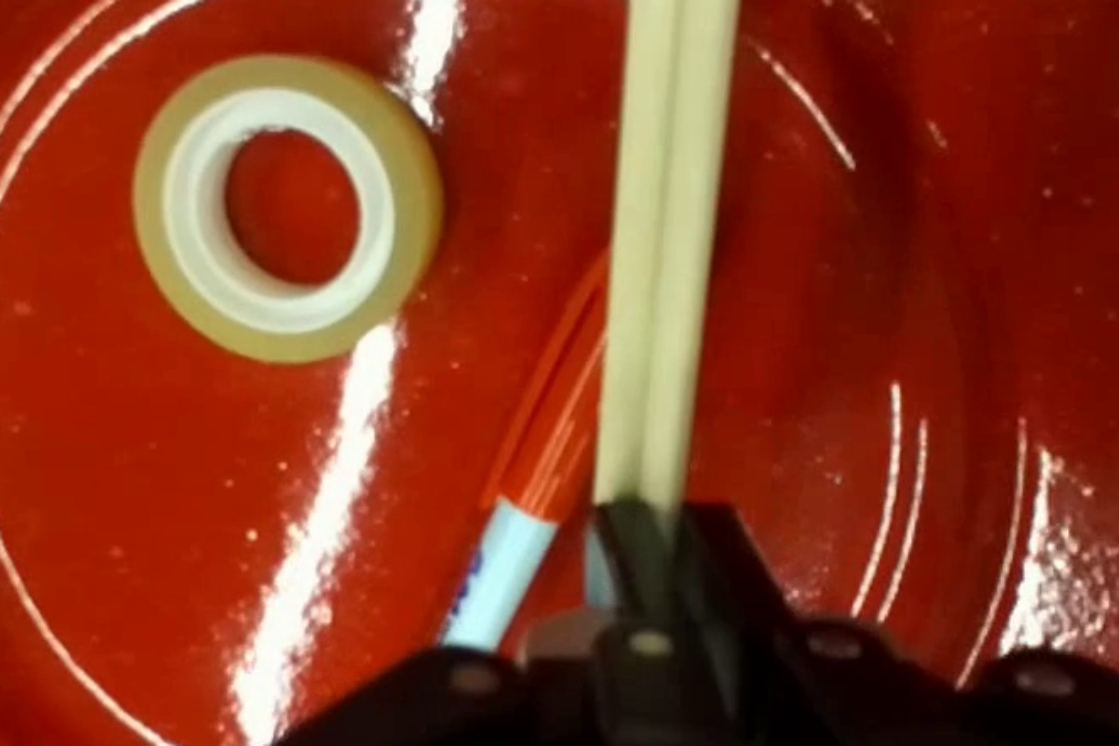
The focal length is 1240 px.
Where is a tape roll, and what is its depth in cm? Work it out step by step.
Pixel: (286, 323)
Opposite edges: (135, 209), (441, 209)
Apparent size = 441 − 135 = 306 px
Actual size ≈ 4.7 cm
Distance from the camera = focal length × actual size ÷ apparent size = 1240 × 4.7 ÷ 306 = 19.0 cm
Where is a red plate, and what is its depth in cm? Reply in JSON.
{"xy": [53, 537], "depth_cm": 22.5}
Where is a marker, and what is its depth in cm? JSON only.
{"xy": [549, 449], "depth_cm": 19.3}
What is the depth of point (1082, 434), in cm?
17.9
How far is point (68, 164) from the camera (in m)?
0.200
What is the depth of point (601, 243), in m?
0.190
